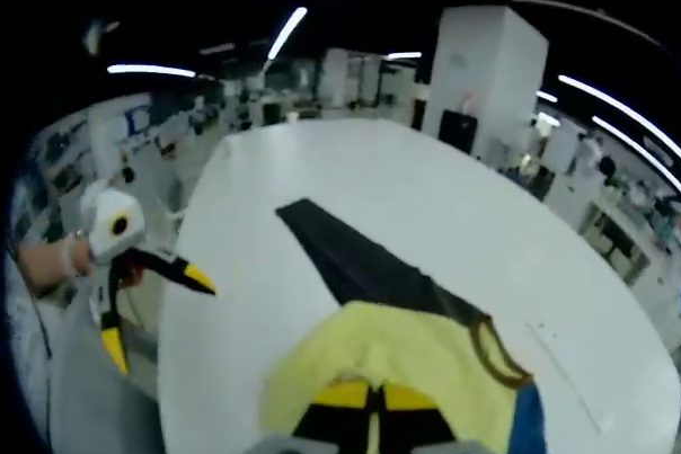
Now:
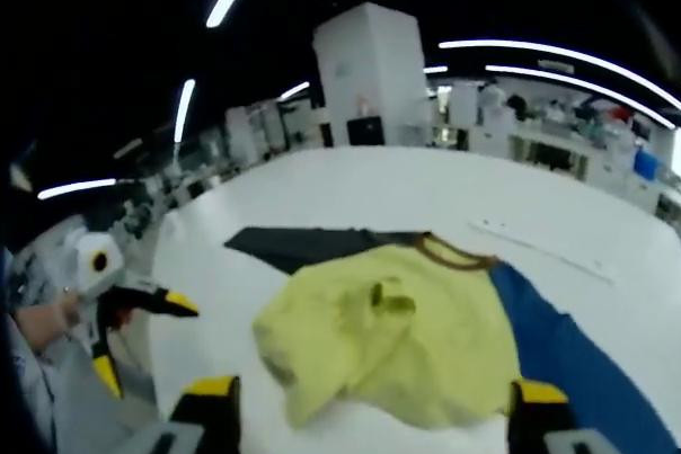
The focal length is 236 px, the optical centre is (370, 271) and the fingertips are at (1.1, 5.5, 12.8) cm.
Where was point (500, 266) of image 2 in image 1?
[529, 388]
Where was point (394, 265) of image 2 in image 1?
[440, 345]
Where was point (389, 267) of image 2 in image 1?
[434, 345]
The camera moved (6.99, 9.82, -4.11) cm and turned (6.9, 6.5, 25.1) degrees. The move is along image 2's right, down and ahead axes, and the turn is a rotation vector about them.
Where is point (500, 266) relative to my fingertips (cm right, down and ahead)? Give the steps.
Same point in image 1: (529, 388)
Lens distortion: too large to triangulate
Depth by eye: about 29.6 cm
Right of the camera: about 18.2 cm
Down from the camera: about -0.7 cm
Offset = (right, down, depth) - fingertips = (18.2, -0.7, 29.6) - (1.1, 5.5, 12.8) = (17.1, -6.2, 16.8) cm
Between the fingers? no
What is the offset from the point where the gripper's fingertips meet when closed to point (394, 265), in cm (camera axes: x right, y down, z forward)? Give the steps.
Same point in image 1: (440, 345)
Lens distortion: small
Without the rotation = (440, 345) rotated by (-6.9, -6.5, -25.1) degrees = (445, 342)
Disparity in y = 342 - 265 = 77 px
Pixels from centre = 342 - 271 = 71 px
Depth = (focal length * move down - pixels from centre * move ahead) / disparity = (236 * 9.82 - 71 * (-4.11)) / 77 = (2317.52 - (-291.81)) / 77 = 2609.33 / 77 = 33.9 cm
Right of the camera = (x - centre x) * depth / focal length = (394 - 370) * 33.9 / 236 = 3.4 cm
Down from the camera = (y - centre y) * depth / focal length = (265 - 271) * 33.9 / 236 = -0.9 cm
Offset = (right, down, depth) - fingertips = (3.4, -0.9, 33.9) - (1.1, 5.5, 12.8) = (2.3, -6.4, 21.1) cm
Between the fingers? no
